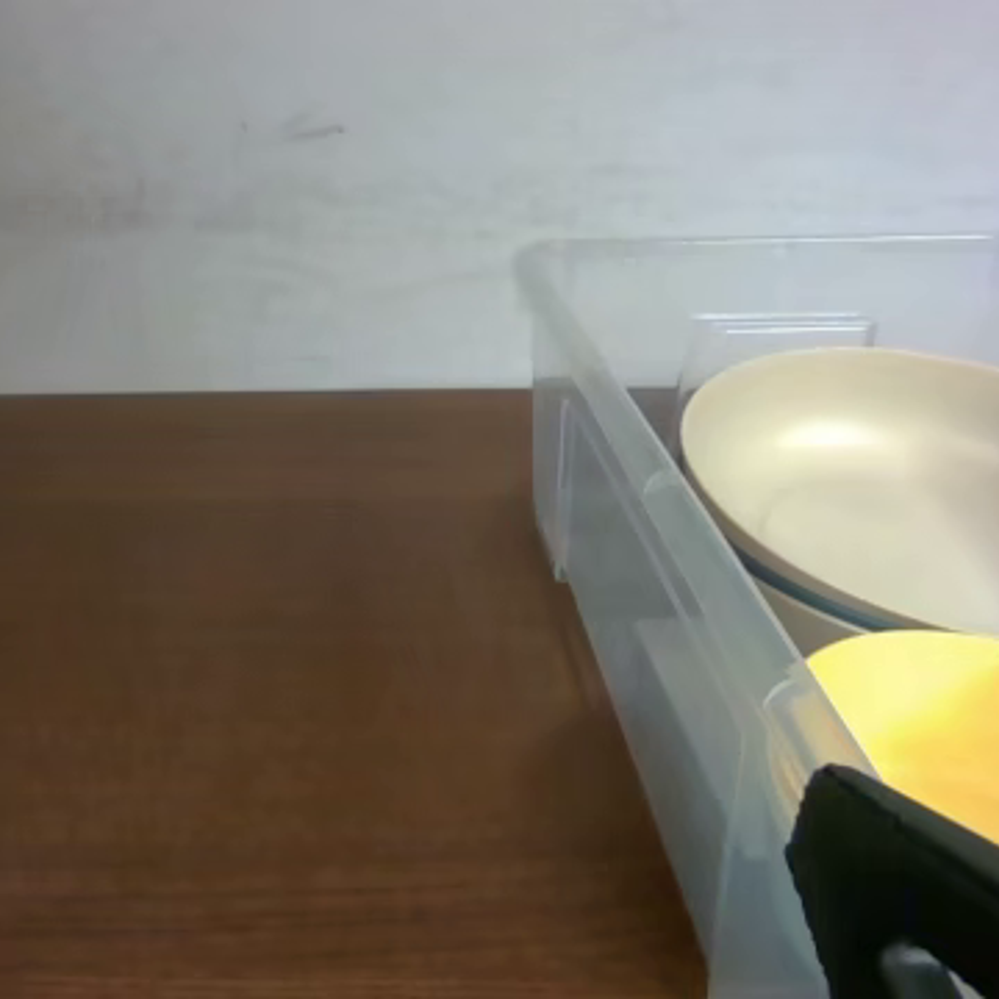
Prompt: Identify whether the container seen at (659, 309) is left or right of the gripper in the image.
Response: right

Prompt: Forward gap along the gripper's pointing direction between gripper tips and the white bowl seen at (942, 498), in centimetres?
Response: approx. 30.2 centimetres

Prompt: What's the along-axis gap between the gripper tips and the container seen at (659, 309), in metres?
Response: approx. 0.373 metres

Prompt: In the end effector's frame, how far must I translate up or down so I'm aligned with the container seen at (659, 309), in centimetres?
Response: down by 3.8 centimetres

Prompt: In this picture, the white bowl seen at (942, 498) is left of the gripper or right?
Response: right

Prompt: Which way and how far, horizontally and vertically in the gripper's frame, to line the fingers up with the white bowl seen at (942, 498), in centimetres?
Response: right by 26.1 centimetres / down by 10.8 centimetres

